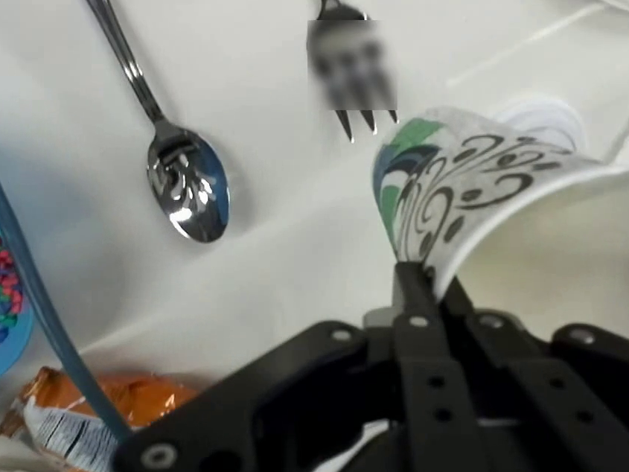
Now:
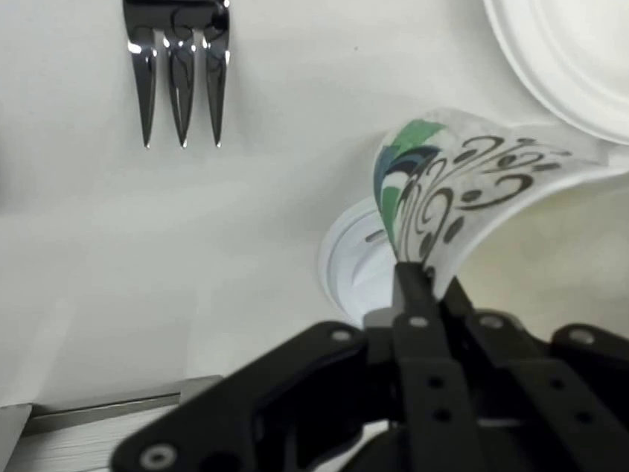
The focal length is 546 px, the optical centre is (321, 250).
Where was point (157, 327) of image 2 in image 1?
[374, 271]
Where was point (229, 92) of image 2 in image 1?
[389, 85]
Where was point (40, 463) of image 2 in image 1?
hidden
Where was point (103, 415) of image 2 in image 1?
hidden
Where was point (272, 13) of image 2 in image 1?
[406, 20]
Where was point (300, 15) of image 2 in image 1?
[425, 13]
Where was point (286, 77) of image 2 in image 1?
[425, 59]
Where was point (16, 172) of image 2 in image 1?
[263, 191]
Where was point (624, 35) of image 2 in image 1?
out of view
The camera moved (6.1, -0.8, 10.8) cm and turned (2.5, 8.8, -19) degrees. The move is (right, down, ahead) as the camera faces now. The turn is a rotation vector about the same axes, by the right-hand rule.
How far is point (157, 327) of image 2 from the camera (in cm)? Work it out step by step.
Match in image 1: (374, 271)
Lens distortion: small
With the camera's turn undone = (374, 271) rotated by (-2.5, -8.8, 19) degrees = (278, 297)
Parallax in x = 278 - 157 = 121 px
Pixels from centre = 278 - 321 = -43 px
Depth = (focal length * move right - pixels from centre * move ahead) / parallax = (546 * 6.1 - (-43) * 10.8) / 121 = (3330.6 - (-464.4)) / 121 = 3795 / 121 = 31.4 cm
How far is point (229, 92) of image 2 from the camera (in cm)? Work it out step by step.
Match in image 1: (389, 85)
Lens distortion: small
With the camera's turn undone = (389, 85) rotated by (-2.5, -8.8, 19) degrees = (351, 129)
Parallax in x = 351 - 229 = 122 px
Pixels from centre = 351 - 321 = 30 px
Depth = (focal length * move right - pixels from centre * move ahead) / parallax = (546 * 6.1 - 30 * 10.8) / 122 = (3330.6 - 324) / 122 = 3006.6 / 122 = 24.6 cm
